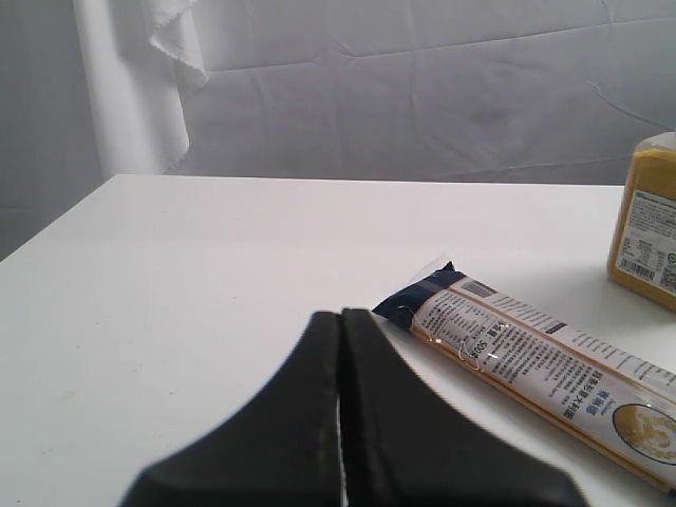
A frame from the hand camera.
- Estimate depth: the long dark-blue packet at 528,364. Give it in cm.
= 32.7
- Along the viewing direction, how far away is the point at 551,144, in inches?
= 38.7
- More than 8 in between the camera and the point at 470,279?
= yes
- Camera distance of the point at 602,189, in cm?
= 59.7
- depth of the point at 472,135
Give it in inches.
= 38.4
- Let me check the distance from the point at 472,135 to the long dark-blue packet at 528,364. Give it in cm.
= 71.1
